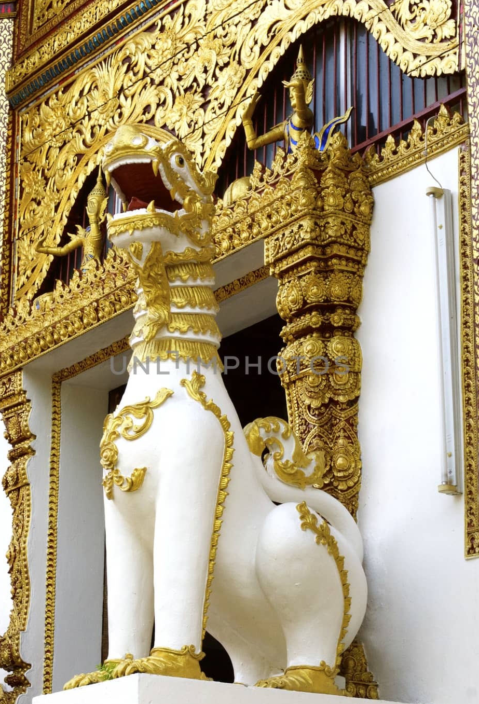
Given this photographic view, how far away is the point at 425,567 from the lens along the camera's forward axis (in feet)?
12.2

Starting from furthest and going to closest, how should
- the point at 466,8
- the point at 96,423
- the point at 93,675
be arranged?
the point at 96,423 > the point at 466,8 > the point at 93,675

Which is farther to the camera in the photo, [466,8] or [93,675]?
[466,8]

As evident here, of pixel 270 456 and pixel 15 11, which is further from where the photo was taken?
pixel 15 11

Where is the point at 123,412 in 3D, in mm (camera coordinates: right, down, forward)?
(-309, 162, 3461)

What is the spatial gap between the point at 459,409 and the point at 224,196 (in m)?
1.45

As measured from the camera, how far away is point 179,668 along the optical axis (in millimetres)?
3201

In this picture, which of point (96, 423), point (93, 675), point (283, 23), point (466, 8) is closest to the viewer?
point (93, 675)

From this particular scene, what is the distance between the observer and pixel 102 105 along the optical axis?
573 cm

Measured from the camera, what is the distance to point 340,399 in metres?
4.05

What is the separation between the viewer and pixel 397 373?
399cm

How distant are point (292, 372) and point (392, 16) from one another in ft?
4.15

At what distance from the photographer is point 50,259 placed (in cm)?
591

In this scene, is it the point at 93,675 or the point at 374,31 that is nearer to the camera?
the point at 93,675

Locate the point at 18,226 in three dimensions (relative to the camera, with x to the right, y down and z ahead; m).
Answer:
(-1.06, -0.60, 6.20)

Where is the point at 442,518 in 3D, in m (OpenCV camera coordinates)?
(0.58, 0.47, 3.70)

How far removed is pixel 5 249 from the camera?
623 cm

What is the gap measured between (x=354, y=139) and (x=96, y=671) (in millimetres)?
2073

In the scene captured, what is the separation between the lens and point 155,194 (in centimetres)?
365

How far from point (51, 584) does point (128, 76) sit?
2212mm

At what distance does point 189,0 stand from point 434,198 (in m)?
1.93

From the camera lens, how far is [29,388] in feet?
18.8

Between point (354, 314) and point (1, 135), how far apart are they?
2.90m
